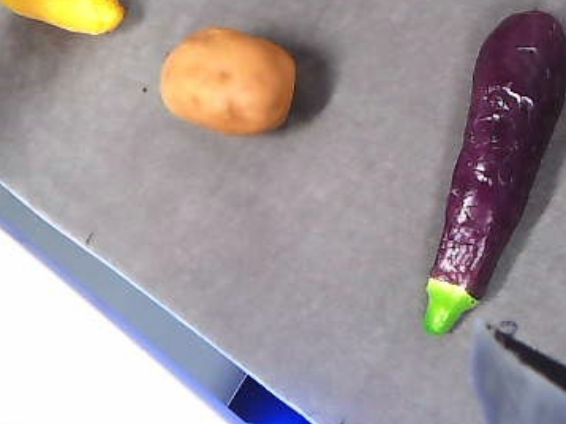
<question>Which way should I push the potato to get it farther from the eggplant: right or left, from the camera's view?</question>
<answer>Left</answer>
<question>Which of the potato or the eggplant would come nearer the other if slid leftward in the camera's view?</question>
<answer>The eggplant</answer>
